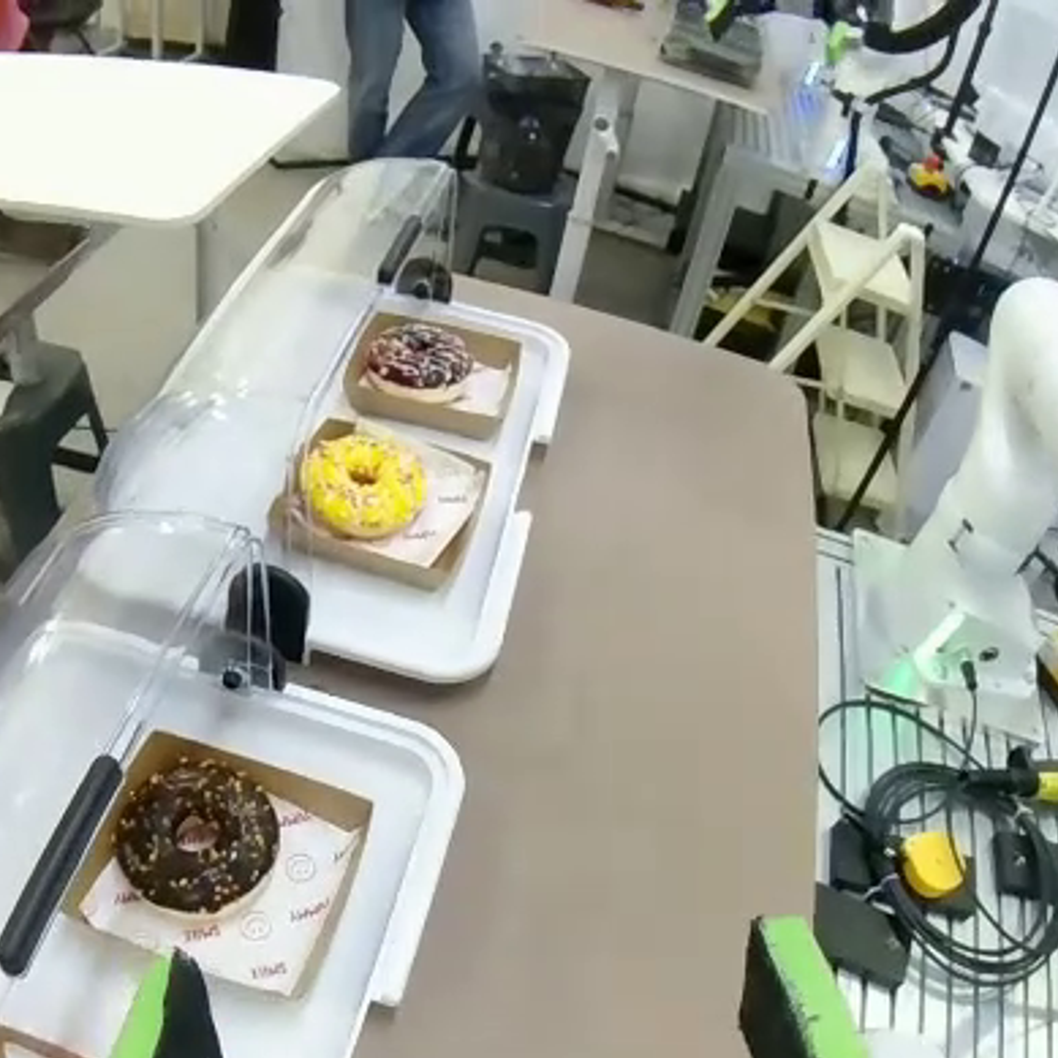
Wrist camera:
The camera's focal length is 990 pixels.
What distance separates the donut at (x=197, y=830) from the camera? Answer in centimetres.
54.9 centimetres
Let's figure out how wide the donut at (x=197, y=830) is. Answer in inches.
3.6 inches
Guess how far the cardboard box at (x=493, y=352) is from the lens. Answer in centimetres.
89.2 centimetres
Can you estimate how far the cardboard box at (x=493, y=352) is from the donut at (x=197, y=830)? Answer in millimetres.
557 millimetres
